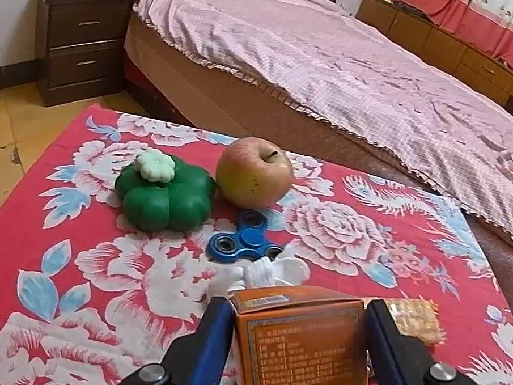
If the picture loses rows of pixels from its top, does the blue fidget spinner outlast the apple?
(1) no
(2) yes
(2)
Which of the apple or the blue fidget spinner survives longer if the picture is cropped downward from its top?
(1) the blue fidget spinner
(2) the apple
(1)
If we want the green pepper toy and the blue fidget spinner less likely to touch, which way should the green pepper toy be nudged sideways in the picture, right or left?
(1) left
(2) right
(1)
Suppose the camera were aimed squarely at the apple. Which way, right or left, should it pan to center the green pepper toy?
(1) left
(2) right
(1)
